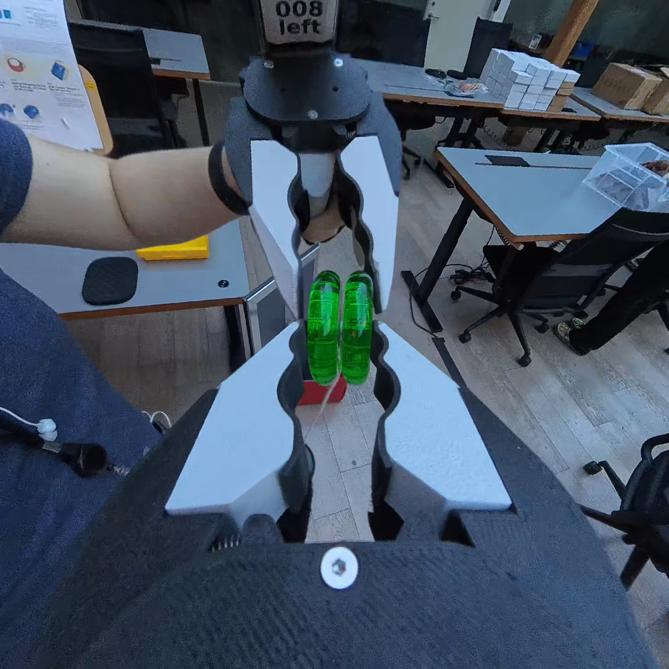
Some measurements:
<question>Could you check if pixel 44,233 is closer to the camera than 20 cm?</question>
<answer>no</answer>
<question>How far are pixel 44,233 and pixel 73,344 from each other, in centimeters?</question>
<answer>about 11.3 cm</answer>
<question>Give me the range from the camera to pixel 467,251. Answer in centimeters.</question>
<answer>about 261.9 cm</answer>
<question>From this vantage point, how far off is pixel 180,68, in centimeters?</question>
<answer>about 199.6 cm</answer>
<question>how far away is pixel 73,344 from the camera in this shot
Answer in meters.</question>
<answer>about 0.325 m</answer>
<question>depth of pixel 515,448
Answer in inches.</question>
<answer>about 2.8 in</answer>
